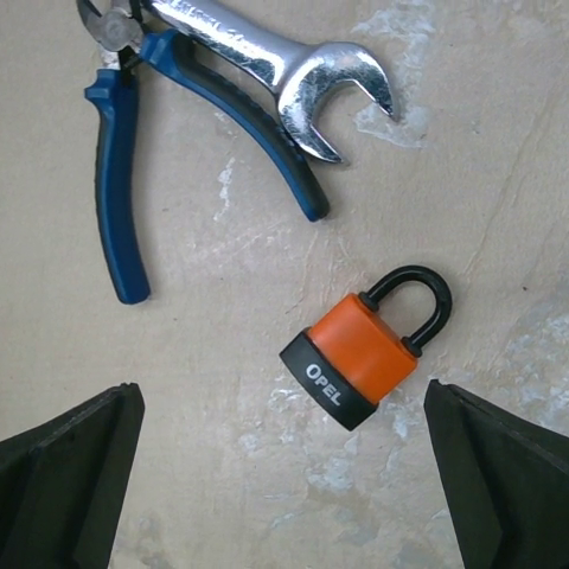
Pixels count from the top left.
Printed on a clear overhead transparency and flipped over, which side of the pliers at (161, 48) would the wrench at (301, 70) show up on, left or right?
Left.
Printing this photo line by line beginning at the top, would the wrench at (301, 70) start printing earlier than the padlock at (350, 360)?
Yes.
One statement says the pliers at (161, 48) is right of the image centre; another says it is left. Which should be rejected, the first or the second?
The first.
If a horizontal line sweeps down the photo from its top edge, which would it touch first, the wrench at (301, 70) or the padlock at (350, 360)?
The wrench.
